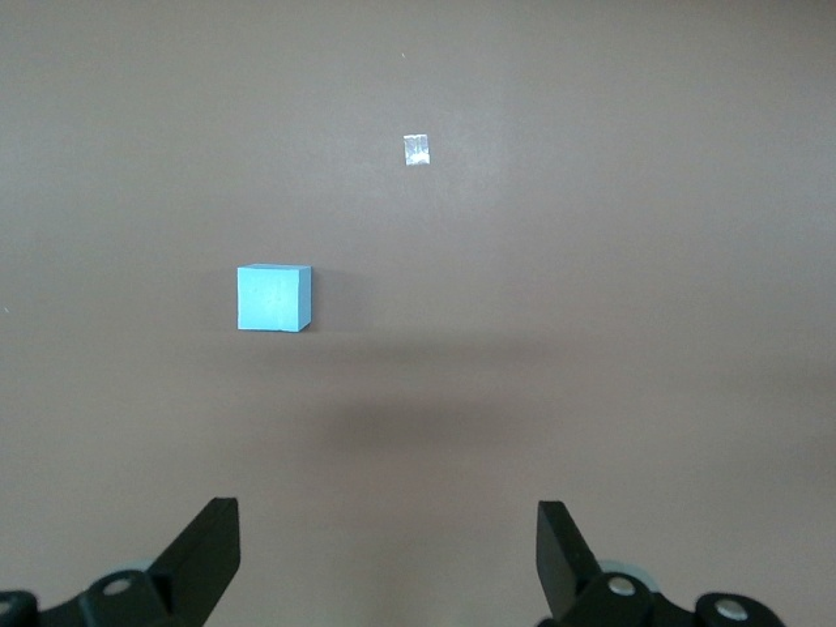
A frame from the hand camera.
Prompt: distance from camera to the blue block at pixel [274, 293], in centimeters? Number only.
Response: 49.5

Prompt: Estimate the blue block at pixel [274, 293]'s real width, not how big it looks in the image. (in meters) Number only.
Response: 0.072

